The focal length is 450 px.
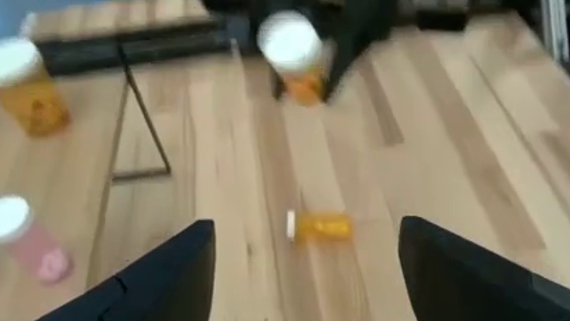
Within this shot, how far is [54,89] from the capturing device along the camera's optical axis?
345mm

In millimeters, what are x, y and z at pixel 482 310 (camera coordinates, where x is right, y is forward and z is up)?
(32, 74, -24)

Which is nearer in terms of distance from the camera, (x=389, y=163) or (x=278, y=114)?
(x=389, y=163)

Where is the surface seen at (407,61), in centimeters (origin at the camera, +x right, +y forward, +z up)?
(16.5, 61.5, 13.4)

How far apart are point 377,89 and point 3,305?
468 mm

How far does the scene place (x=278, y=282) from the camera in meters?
0.421

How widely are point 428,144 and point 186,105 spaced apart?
30.5 cm

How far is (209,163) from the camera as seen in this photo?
51.7cm

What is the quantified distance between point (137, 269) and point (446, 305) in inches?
2.25

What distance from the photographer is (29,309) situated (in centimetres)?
26.0

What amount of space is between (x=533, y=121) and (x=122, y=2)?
0.651m

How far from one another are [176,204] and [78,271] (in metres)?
0.210

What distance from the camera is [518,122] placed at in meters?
0.533

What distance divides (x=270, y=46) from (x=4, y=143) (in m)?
0.264

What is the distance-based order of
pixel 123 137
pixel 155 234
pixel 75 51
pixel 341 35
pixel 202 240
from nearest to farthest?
pixel 202 240
pixel 341 35
pixel 155 234
pixel 123 137
pixel 75 51

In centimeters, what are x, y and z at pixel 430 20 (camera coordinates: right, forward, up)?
(9.4, 29.2, 9.1)

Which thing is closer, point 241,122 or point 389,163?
point 389,163

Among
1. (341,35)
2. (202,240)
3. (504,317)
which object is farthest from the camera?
(341,35)

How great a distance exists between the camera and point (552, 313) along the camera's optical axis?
0.063m

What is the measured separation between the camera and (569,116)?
0.535 metres

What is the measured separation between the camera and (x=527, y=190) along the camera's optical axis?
1.552 ft

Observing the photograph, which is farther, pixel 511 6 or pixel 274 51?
pixel 511 6

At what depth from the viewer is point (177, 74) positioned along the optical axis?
625 millimetres
